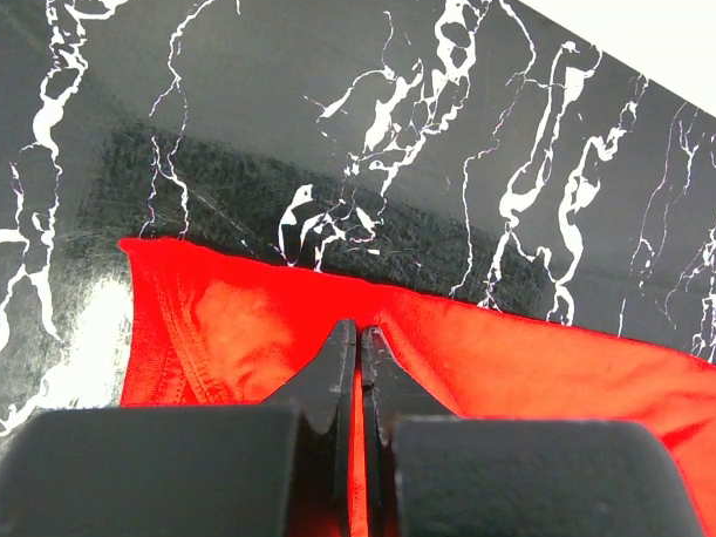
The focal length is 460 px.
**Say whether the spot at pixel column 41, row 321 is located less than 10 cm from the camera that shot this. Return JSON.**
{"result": false}

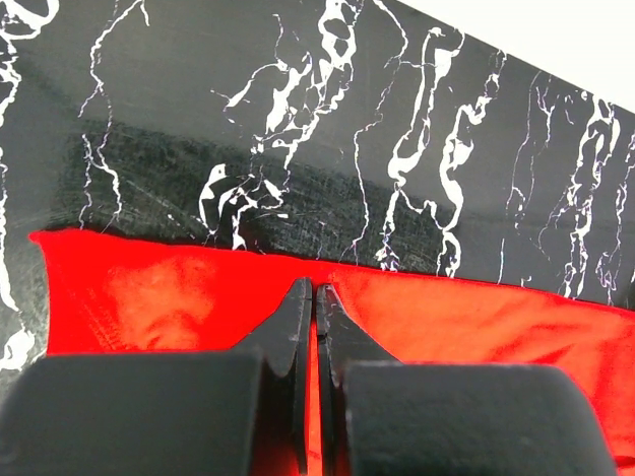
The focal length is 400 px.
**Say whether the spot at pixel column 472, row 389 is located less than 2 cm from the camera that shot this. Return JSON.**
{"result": false}

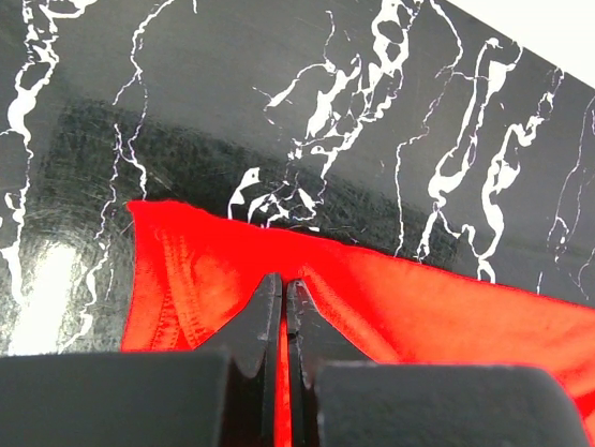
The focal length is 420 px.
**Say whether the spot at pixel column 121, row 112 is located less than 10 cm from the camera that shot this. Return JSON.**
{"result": false}

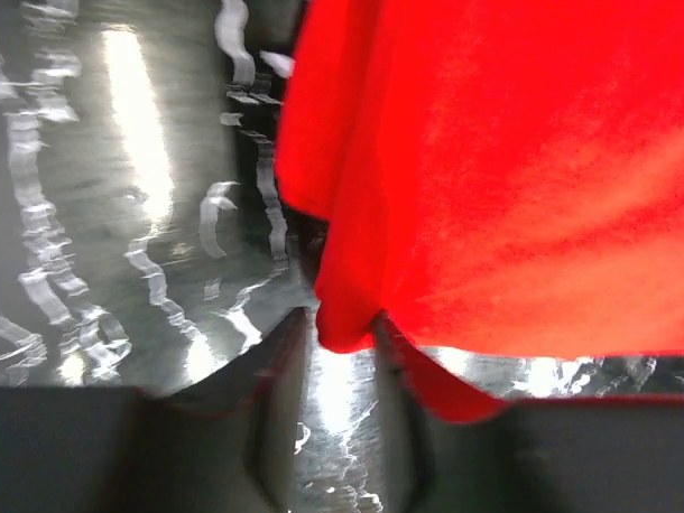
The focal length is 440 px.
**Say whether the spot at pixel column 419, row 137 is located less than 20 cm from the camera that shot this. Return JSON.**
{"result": true}

